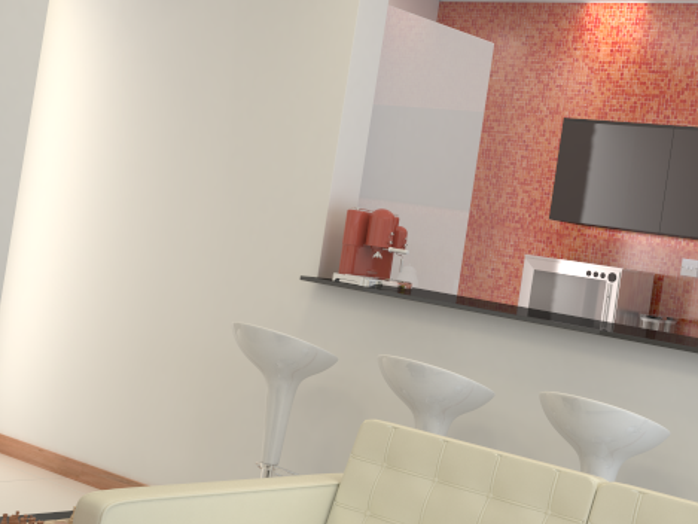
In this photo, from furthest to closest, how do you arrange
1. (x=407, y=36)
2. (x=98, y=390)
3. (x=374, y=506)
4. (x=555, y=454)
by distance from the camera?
(x=98, y=390)
(x=407, y=36)
(x=555, y=454)
(x=374, y=506)

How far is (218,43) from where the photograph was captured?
6.40 metres

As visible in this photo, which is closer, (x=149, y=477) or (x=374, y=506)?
(x=374, y=506)

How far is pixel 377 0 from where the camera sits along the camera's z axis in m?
5.89

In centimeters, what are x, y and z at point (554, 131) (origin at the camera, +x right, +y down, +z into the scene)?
(138, -88, 877)

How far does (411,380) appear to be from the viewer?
4722 millimetres

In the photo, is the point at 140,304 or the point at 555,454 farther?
the point at 140,304

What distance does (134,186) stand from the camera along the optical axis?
6722mm

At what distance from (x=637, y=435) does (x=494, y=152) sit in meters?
5.05

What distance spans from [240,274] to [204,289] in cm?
25

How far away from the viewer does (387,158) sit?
634cm

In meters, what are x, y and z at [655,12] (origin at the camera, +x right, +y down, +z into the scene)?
(1.98, -1.61, 8.32)

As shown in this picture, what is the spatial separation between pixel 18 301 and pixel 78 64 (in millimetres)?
1305

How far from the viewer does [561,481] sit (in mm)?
3270

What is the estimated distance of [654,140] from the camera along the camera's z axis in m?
7.86

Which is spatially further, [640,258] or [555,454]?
[640,258]

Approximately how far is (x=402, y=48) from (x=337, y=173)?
850 mm

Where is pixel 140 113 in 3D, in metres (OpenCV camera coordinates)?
(-1.04, -0.75, 6.74)

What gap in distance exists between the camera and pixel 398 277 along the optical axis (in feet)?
21.3

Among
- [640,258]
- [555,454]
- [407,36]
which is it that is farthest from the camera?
[640,258]

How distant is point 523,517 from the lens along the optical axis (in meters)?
3.30

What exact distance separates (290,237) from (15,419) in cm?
215

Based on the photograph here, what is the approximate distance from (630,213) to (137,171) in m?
3.03
